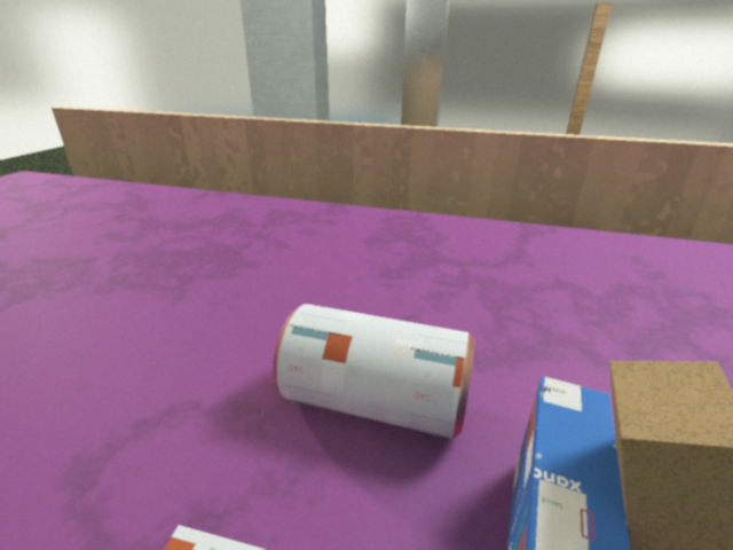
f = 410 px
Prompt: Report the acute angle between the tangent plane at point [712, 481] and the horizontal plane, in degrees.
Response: 90 degrees

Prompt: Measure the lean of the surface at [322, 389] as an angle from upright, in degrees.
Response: 4 degrees

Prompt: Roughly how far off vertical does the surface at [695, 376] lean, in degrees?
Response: 72 degrees

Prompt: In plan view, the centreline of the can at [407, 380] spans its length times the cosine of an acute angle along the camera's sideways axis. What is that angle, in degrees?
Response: 17 degrees

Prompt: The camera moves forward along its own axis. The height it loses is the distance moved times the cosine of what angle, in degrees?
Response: 61 degrees

